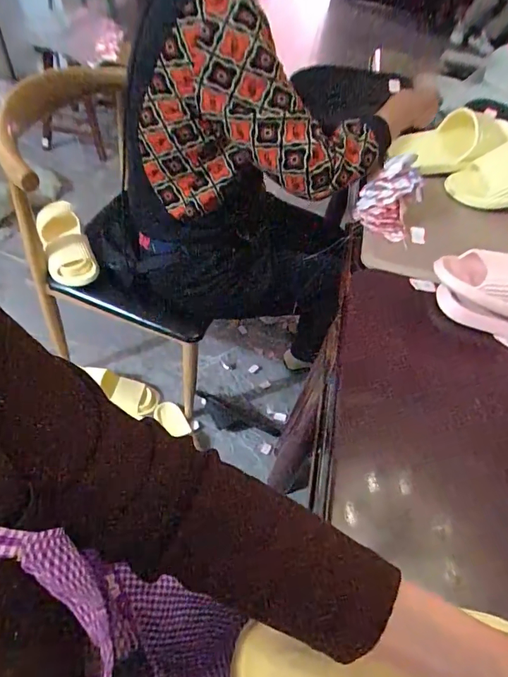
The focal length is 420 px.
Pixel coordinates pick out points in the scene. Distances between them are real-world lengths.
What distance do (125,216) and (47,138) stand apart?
132.3 centimetres

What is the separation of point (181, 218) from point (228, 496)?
0.630 m

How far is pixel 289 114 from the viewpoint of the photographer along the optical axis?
2.188 ft

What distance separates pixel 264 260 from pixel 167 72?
389 millimetres

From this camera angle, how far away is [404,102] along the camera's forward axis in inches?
29.91

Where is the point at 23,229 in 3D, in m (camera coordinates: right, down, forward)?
(-0.504, -0.238, 0.921)

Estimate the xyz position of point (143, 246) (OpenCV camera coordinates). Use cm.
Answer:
(-23.3, -19.4, 89.0)

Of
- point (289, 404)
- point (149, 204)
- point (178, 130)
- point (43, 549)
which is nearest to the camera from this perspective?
point (43, 549)

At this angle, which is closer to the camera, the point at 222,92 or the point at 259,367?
the point at 222,92

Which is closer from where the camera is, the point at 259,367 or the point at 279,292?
the point at 279,292

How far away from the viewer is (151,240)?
2.872ft

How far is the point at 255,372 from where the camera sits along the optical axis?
54.18 inches

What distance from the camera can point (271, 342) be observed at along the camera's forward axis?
4.997 feet

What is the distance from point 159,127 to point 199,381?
79.4cm

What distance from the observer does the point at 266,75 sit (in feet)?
2.106

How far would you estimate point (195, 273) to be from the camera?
3.036ft

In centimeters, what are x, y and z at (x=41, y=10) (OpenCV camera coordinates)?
(-75.2, -116.1, 148.9)

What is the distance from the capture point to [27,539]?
204mm

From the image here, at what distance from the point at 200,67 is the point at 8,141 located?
332 mm

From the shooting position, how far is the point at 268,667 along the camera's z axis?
293 millimetres

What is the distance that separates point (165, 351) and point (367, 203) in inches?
32.77

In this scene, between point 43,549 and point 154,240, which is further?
point 154,240

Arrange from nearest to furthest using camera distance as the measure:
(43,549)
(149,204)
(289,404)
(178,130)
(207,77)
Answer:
(43,549), (207,77), (178,130), (149,204), (289,404)
